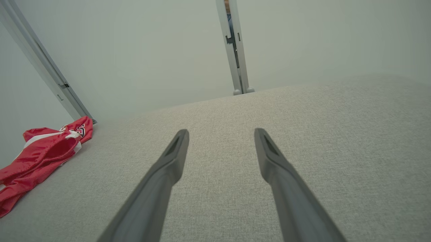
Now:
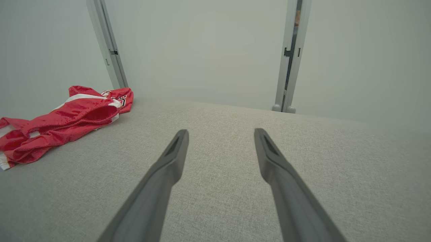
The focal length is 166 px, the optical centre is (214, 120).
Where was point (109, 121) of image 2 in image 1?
[73, 152]
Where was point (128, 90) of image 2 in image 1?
[85, 118]
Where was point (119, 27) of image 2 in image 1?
[62, 59]
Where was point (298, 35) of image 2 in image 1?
[233, 22]
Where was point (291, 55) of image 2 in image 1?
[234, 41]
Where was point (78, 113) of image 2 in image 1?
[39, 154]
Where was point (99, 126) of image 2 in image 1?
[63, 161]
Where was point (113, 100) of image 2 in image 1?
[70, 132]
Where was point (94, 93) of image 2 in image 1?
[50, 132]
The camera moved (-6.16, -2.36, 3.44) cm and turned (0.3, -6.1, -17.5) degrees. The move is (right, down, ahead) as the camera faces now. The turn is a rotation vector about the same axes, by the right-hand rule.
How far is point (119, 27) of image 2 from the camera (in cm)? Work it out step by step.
Match in image 1: (62, 59)
Lens distortion: too large to triangulate
Estimated depth ≈ 93.9 cm
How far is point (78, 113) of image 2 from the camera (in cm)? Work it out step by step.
Match in image 1: (39, 154)
Lens distortion: too large to triangulate
Estimated depth ≈ 41.0 cm
